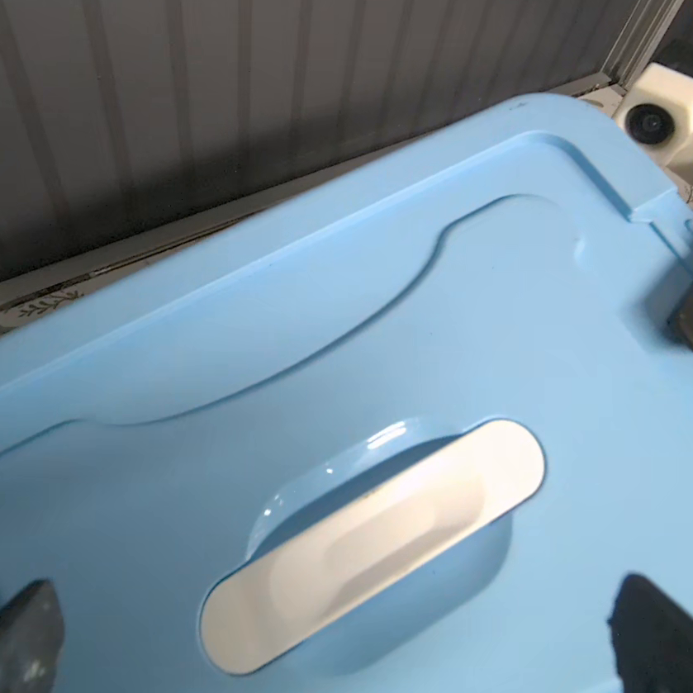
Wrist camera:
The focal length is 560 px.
For it to be horizontally centred in the picture, the white oblong handle would have to travel to the left.
To be horizontally centred in the photo, the pale blue plastic box lid would need to move left.
the on-screen vertical direction for getting the pale blue plastic box lid to the white oblong handle is down
